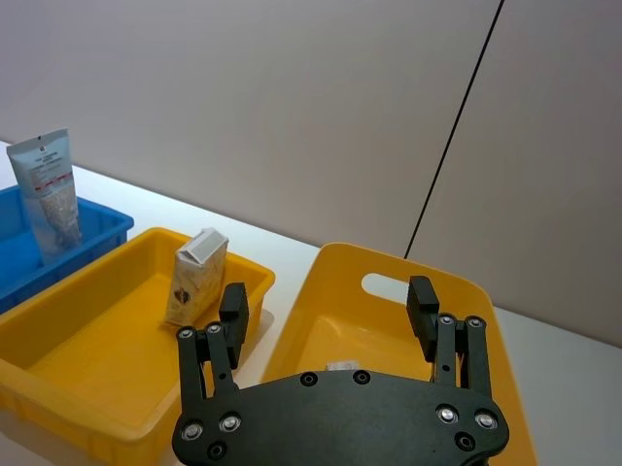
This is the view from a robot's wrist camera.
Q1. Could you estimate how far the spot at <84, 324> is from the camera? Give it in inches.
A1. 16.2

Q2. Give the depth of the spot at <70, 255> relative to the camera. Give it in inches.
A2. 16.3

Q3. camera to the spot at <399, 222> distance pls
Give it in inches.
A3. 24.5

